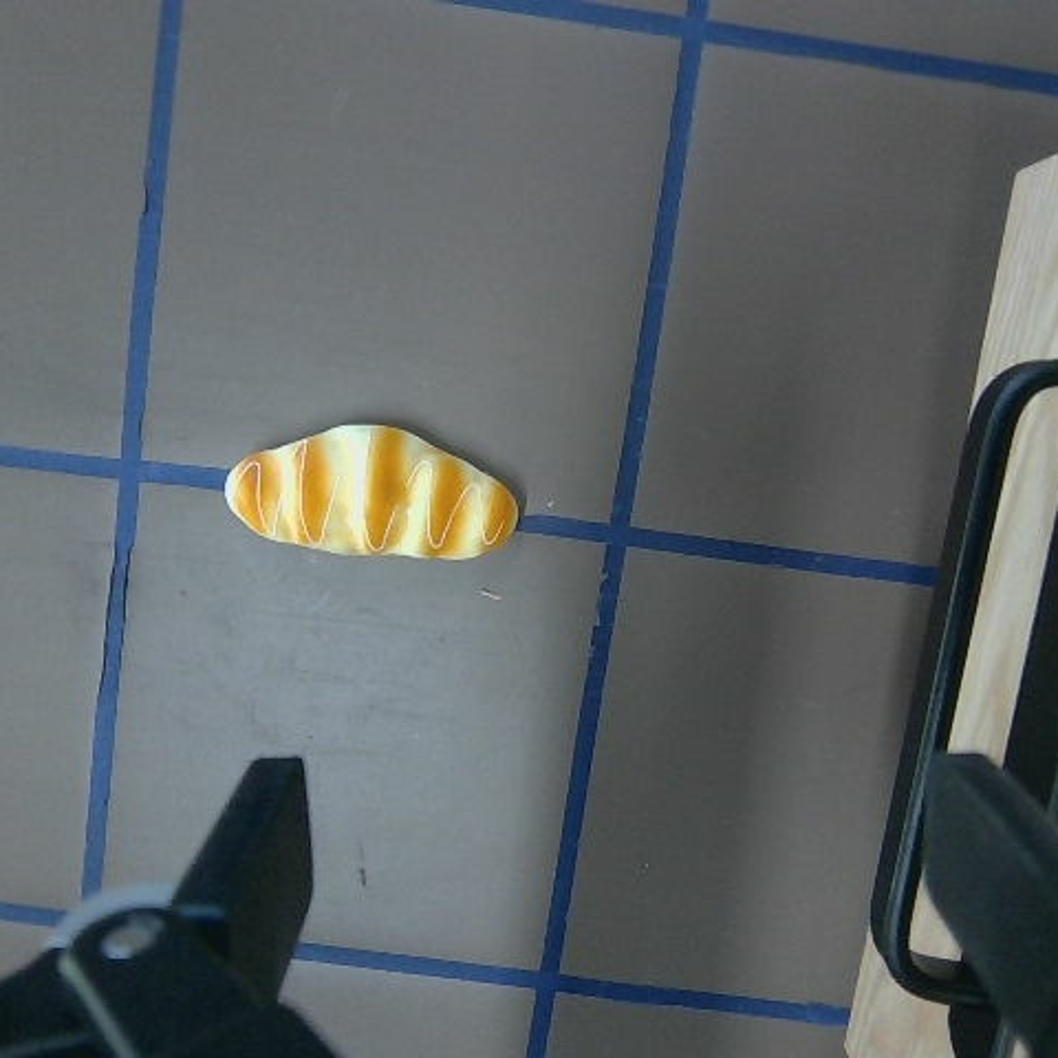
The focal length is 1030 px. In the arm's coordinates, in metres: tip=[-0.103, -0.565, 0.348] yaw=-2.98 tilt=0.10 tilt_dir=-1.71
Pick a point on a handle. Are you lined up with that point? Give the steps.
Handle: at (1054, 640)
Going straight down, the gripper lands at: (562, 523)
Error right in the picture ≈ 0.124 m
Error up in the picture ≈ -0.006 m
Picture right, in the arm's axes = (cos(yaw), sin(yaw)) = (cos(-2.98), sin(-2.98)) = (-0.987, -0.161)
Picture up, in the arm's axes = (-sin(yaw), cos(yaw)) = (0.161, -0.987)
Move = error right · picture right + error up · picture up = 0.124 · (-0.987, -0.161) + (-0.006) · (0.161, -0.987) = (-0.123, -0.014) m
Goal = tip + move = (-0.103, -0.565) + (-0.123, -0.014) = (-0.226, -0.579) m
Distance to move = √((-0.123)² + (-0.014)²) = 0.124 m
Lined up (within 0.02 m)? 0.124 ≥ 0.02, so no
